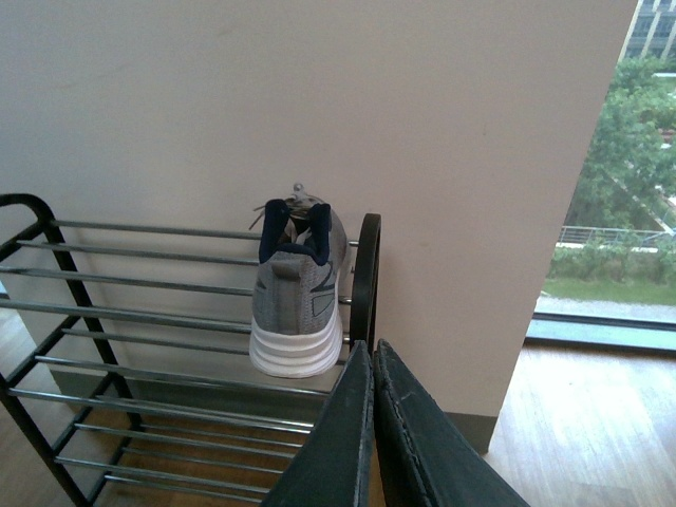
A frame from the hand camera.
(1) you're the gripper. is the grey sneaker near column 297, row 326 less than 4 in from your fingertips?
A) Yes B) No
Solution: B
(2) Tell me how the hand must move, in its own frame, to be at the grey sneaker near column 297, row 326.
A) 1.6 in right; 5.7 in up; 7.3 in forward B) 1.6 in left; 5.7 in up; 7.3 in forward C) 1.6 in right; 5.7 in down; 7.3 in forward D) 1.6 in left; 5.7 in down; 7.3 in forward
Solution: D
